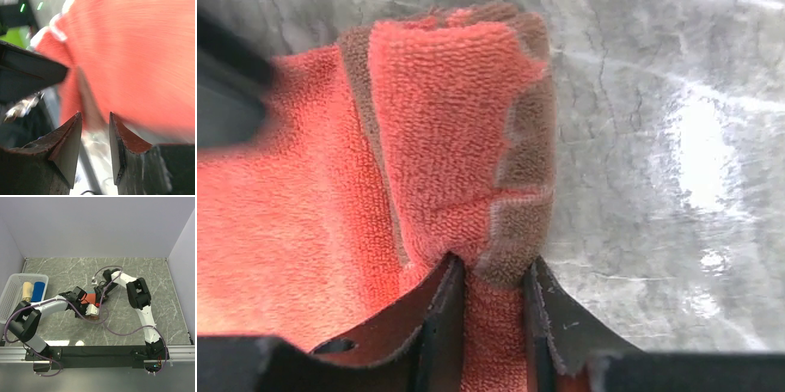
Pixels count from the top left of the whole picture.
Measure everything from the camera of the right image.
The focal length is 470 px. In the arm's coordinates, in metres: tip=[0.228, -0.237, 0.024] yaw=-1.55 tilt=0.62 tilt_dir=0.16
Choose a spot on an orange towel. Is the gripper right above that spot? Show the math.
Orange towel: at (435, 119)
Spot straight below the gripper: (505, 244)
Offset right in the image ≈ -0.014 m
Offset up in the image ≈ 0.046 m
Image right, in the arm's axes = (cos(yaw), sin(yaw)) = (cos(-1.55), sin(-1.55)) = (0.021, -1.000)
Image up, in the arm's axes = (-sin(yaw), cos(yaw)) = (1.000, 0.021)
Move = offset right * image right + offset up * image up = -0.014 * (0.021, -1.000) + 0.046 * (1.000, 0.021) = (0.046, 0.015) m
Target = tip + move = (0.228, -0.237) + (0.046, 0.015) = (0.274, -0.222) m
Length of the move = sqrt(0.046^2 + 0.015^2) = 0.048 m
Lined up (within 0.02 m)? 0.048 >= 0.02, so no
